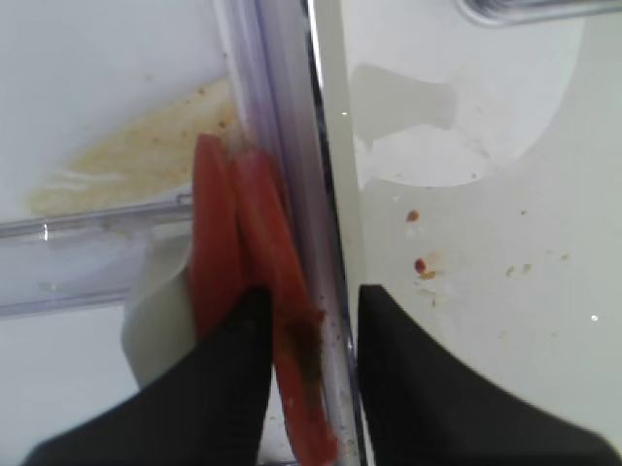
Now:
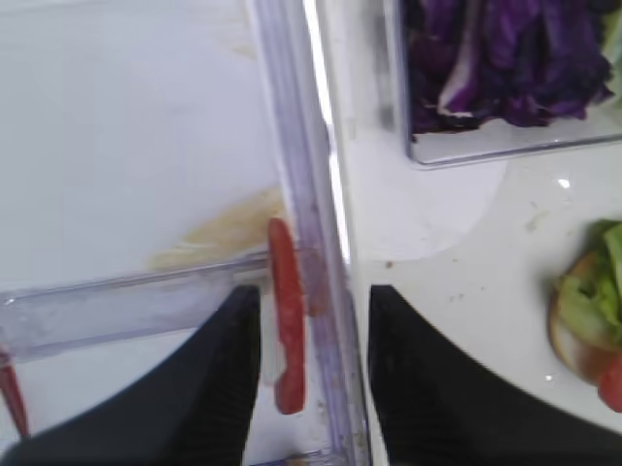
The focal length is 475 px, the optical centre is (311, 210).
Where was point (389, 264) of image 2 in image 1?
[412, 216]
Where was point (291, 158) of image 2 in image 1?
[241, 24]
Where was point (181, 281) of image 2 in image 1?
[76, 233]
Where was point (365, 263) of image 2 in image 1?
[374, 213]
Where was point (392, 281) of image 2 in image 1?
[416, 241]
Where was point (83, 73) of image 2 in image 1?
out of view
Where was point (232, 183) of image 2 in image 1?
[140, 69]
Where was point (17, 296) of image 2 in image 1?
out of view
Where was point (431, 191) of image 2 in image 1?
[494, 91]
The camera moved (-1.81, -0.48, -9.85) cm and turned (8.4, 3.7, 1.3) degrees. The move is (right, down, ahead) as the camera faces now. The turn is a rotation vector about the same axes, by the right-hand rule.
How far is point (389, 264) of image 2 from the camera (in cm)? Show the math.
In image 1: (412, 216)
Lens distortion: small
With the camera's turn undone = (412, 216) rotated by (-8.4, -3.7, -1.3) degrees = (382, 284)
Shift in y = 284 − 264 = 20 px
Pixels from centre = 284 − 210 = 74 px
Depth = (focal length × move down − pixels from centre × move ahead) ÷ shift = (475 × (-0.48) − 74 × (-9.85)) ÷ 20 = (-228 − (-728.9)) ÷ 20 = 500.9 ÷ 20 = 25.0 cm
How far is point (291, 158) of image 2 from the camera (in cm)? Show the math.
In image 1: (241, 24)
Lens distortion: small
With the camera's turn undone = (241, 24) rotated by (-8.4, -3.7, -1.3) degrees = (210, 101)
Shift in x = 210 − 291 = -81 px
Pixels from centre = 210 − 311 = -101 px
Depth = (focal length × move right − pixels from centre × move ahead) ÷ shift = (475 × (-1.81) − (-101) × (-9.85)) ÷ (-81) = (-859.75 − 994.85) ÷ (-81) = -1854.6 ÷ (-81) = 22.9 cm
